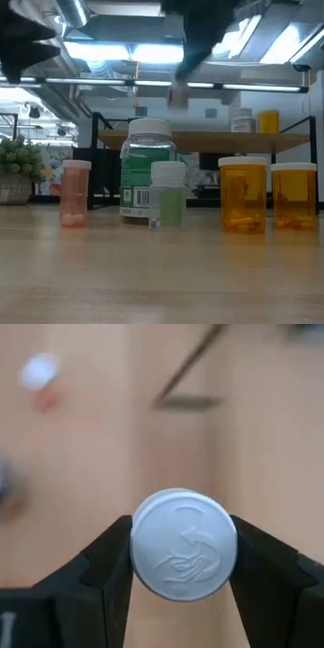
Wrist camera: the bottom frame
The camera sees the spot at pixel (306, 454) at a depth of 41.3 centimeters.
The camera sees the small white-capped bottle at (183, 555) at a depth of 9.2 centimeters.
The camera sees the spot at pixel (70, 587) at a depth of 5.9 centimeters.
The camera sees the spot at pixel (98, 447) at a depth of 32.2 centimeters.
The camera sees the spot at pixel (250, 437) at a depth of 38.9 centimeters.
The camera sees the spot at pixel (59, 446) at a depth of 30.9 centimeters.
